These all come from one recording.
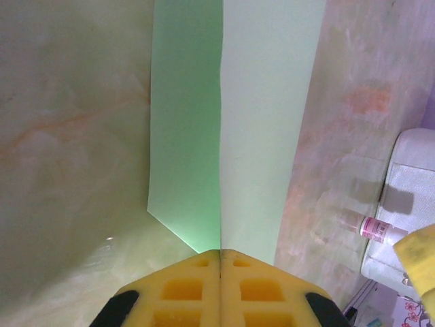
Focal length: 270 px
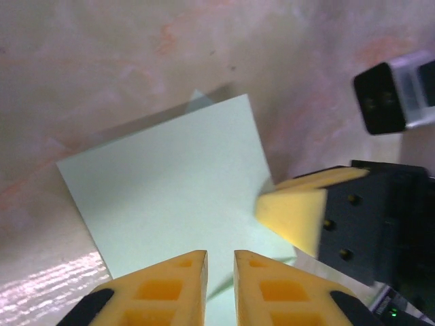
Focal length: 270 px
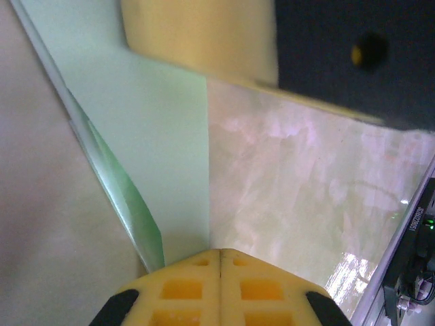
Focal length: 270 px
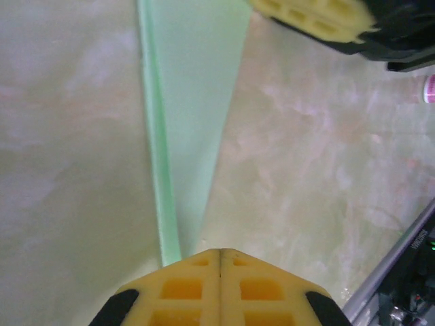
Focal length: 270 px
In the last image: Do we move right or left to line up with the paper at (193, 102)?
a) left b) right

a)

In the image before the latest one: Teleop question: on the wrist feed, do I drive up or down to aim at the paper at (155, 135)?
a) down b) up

b)

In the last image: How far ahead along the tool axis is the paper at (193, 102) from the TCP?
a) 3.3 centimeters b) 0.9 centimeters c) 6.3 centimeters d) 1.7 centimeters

a)

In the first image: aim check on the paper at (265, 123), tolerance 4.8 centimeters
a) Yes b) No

a)

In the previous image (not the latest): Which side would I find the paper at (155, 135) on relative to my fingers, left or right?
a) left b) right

a)

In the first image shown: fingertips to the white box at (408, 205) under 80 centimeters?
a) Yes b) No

a)

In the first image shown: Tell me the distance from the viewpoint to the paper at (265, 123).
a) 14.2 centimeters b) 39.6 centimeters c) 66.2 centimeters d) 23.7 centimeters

a)

